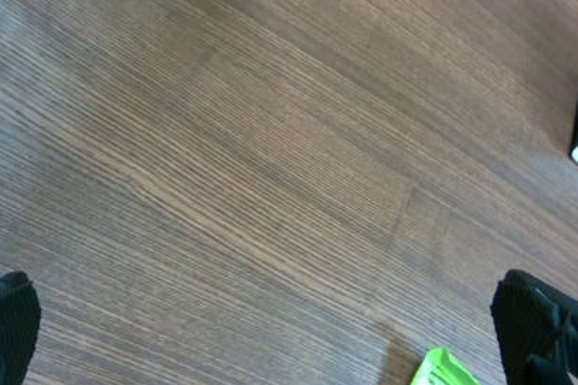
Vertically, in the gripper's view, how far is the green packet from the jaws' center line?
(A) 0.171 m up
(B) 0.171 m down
(B) 0.171 m down

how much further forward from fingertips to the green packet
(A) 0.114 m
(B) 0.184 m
(A) 0.114 m

